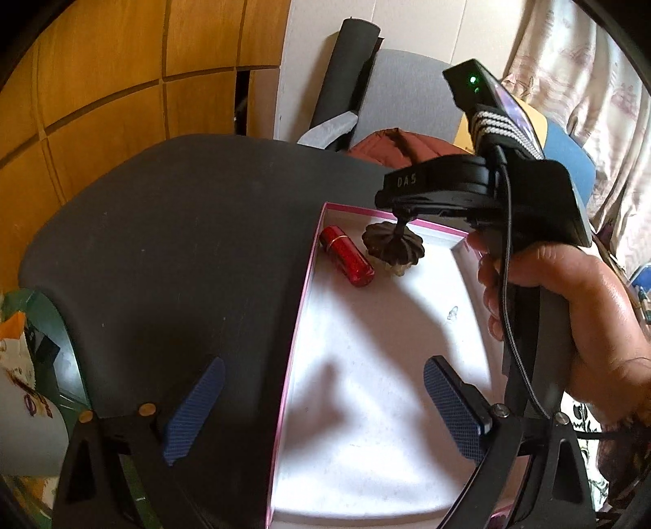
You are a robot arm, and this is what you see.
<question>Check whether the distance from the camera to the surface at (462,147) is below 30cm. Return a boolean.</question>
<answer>false</answer>
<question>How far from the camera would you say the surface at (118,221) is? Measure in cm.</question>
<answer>approx. 25.5cm</answer>
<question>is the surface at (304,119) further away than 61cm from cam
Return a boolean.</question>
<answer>true</answer>
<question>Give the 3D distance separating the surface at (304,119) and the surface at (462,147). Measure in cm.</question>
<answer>approx. 84.6cm</answer>
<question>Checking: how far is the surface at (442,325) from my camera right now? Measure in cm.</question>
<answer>approx. 21.4cm</answer>
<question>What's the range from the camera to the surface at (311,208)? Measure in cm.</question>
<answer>approx. 31.1cm</answer>
